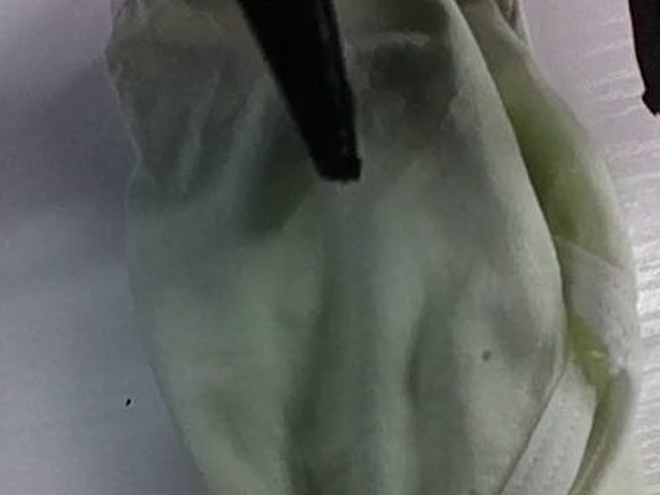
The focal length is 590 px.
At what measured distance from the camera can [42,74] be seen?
142 millimetres

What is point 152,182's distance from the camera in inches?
4.27

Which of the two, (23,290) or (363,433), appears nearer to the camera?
(363,433)

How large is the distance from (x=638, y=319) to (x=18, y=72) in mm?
160

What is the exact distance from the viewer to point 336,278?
94mm

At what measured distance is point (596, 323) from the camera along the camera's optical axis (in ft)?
0.274

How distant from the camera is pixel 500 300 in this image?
0.277ft

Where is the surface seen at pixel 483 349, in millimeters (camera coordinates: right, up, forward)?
(22, -15, 84)

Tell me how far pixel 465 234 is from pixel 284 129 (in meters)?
0.036

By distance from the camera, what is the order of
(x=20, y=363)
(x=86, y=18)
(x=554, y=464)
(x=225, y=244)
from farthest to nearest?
(x=86, y=18) > (x=20, y=363) > (x=225, y=244) > (x=554, y=464)

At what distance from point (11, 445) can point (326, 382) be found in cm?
8.0

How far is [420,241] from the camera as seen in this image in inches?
3.59

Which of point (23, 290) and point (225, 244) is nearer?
point (225, 244)

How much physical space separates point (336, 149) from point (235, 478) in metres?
0.055

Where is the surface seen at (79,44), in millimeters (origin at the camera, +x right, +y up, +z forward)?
(-65, 55, 141)

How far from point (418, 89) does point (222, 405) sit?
0.061 m

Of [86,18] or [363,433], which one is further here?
[86,18]

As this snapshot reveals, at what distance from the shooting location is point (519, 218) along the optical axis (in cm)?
8.7

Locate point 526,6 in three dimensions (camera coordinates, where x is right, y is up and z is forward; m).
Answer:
(0.041, 0.051, 0.113)

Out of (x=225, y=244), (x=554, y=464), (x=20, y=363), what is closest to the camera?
(x=554, y=464)

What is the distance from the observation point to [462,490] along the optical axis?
7.9 centimetres

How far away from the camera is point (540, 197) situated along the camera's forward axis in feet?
0.306

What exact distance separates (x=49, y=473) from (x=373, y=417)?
0.250 feet
